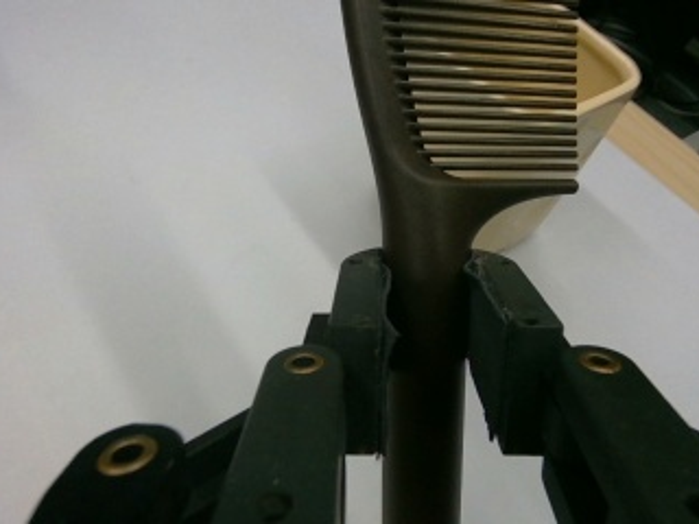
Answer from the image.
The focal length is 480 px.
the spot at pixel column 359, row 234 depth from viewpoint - 0.266 m
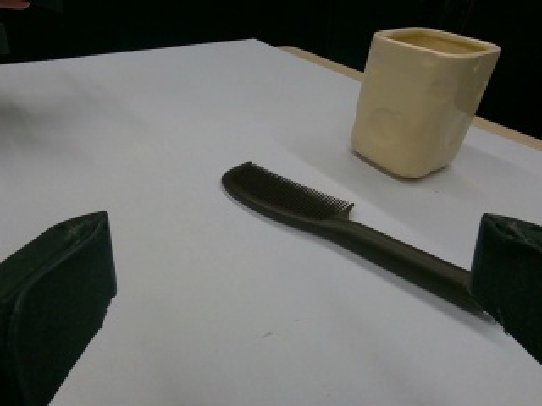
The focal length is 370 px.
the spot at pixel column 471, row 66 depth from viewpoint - 0.273 m
